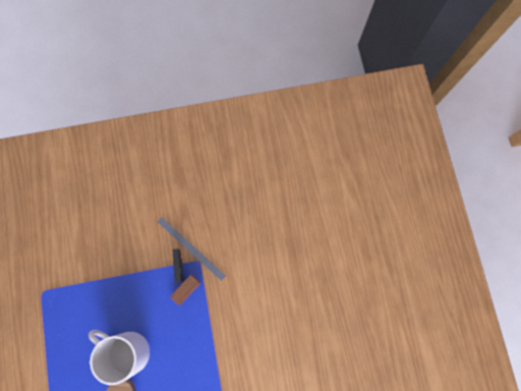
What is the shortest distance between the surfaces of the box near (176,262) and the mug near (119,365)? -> 13.3 cm
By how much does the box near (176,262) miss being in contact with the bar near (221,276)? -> 0.9 cm
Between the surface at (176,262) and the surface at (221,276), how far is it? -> 10.4 cm
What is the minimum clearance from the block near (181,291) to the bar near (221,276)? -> 3.2 cm
